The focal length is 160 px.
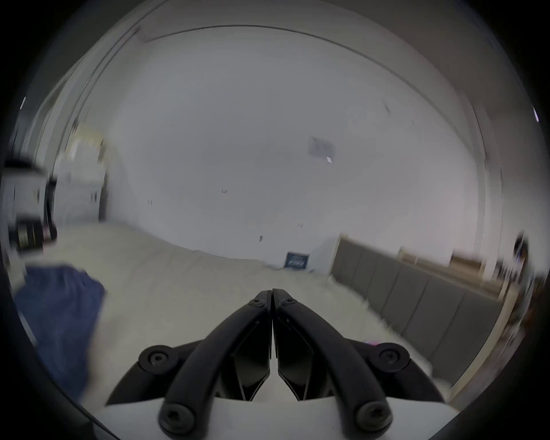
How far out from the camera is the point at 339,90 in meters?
1.167

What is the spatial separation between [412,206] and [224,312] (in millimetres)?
1893

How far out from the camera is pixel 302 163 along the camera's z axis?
119.0 cm

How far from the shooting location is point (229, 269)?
35.39 inches

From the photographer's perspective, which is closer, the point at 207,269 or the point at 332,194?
the point at 207,269

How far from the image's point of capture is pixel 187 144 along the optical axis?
42.94 inches

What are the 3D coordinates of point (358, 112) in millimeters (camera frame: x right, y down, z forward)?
(791, -1029, 1200)

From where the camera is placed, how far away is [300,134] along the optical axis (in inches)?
46.07

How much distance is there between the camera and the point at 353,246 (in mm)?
947

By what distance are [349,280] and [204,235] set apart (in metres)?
1.040

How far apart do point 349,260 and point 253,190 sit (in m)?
0.816

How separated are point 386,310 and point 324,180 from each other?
989 millimetres

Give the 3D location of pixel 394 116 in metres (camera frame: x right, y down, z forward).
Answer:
(1.332, -1.166, 1.242)

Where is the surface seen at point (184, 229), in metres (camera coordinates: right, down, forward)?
(-0.699, 0.072, 1.130)

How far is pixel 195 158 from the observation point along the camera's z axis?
43.60 inches

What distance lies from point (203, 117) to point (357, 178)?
4.592 feet

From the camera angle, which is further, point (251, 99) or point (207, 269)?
point (251, 99)

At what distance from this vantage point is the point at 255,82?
1093 mm

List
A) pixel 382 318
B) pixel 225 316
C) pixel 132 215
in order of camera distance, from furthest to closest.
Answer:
pixel 132 215, pixel 382 318, pixel 225 316

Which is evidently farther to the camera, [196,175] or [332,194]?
[332,194]

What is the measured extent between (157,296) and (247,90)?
5.079ft

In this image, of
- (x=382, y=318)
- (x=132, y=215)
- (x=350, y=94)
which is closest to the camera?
(x=382, y=318)

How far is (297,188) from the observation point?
120.0 cm
